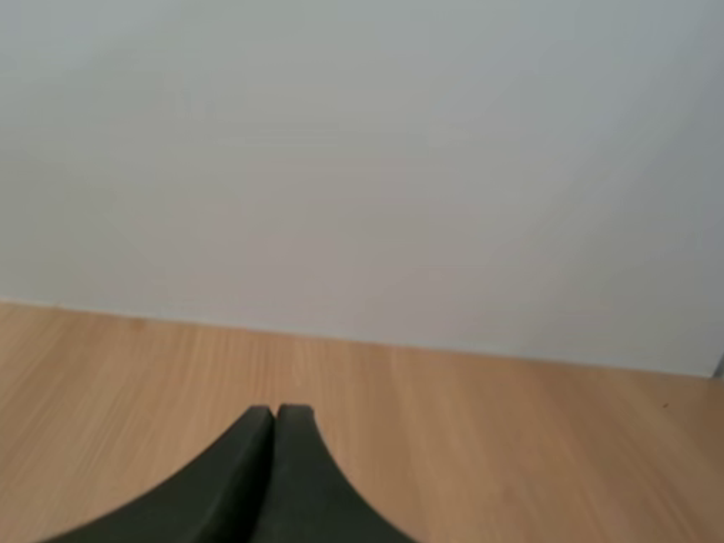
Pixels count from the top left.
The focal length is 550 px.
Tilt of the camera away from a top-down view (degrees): 69 deg
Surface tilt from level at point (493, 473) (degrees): 0 deg
